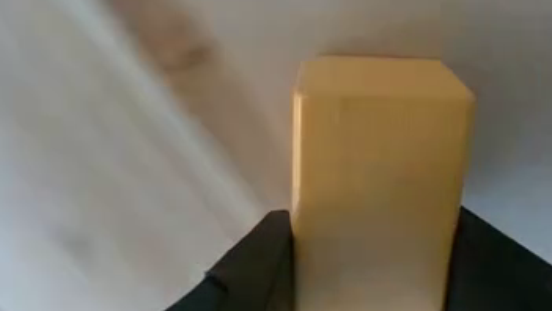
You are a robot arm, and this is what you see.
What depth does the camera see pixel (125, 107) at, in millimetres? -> Approximately 125 millimetres
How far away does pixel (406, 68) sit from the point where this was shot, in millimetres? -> Approximately 100 millimetres
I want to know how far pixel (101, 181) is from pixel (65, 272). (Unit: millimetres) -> Approximately 32 millimetres
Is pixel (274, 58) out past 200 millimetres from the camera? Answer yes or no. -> No
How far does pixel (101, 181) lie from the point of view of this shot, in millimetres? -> Approximately 133 millimetres
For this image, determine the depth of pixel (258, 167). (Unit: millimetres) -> Approximately 124 millimetres
